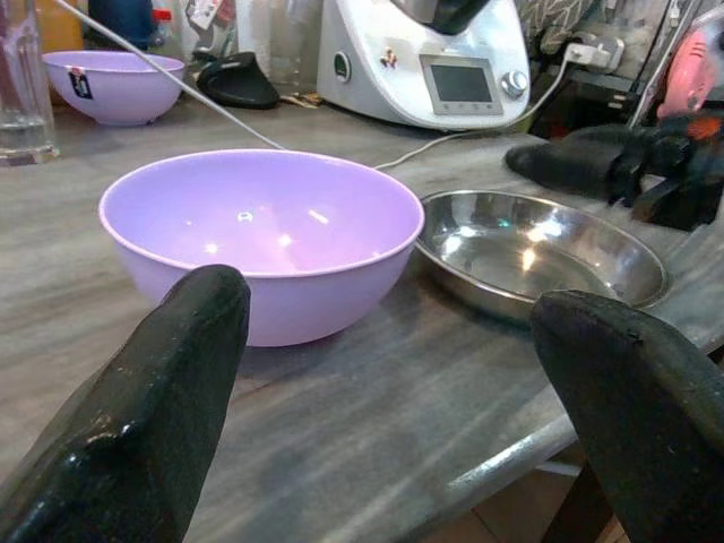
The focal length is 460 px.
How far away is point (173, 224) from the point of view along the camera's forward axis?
0.241 meters

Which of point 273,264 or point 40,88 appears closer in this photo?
point 273,264

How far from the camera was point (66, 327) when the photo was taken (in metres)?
0.221

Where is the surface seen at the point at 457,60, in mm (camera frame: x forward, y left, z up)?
(627, -124, 290)

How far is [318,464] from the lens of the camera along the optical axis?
17.2 centimetres

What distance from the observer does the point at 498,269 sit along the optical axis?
0.310m

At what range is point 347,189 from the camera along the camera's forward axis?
27.2 centimetres

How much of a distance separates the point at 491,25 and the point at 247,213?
57.6 cm

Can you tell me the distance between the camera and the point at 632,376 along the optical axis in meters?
0.071

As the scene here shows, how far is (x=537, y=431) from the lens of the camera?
19.9 cm

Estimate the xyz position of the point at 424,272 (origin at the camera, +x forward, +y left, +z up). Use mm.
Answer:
(295, -37, 0)

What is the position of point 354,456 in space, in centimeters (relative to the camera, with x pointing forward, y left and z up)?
(17.7, 0.5, -7.1)

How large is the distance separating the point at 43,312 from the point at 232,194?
0.113 metres

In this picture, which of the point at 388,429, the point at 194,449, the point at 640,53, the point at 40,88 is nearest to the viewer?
the point at 194,449

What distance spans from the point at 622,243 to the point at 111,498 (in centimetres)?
32.6

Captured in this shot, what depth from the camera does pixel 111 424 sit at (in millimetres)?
55

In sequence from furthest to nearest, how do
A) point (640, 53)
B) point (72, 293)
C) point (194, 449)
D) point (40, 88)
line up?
point (640, 53), point (40, 88), point (72, 293), point (194, 449)

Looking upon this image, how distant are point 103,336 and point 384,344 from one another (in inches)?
5.35

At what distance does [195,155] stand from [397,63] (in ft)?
1.341

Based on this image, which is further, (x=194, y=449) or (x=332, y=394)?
(x=332, y=394)

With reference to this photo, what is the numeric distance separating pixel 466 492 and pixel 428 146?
1.543ft

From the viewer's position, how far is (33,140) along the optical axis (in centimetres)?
38.9

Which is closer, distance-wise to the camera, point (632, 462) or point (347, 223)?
point (632, 462)
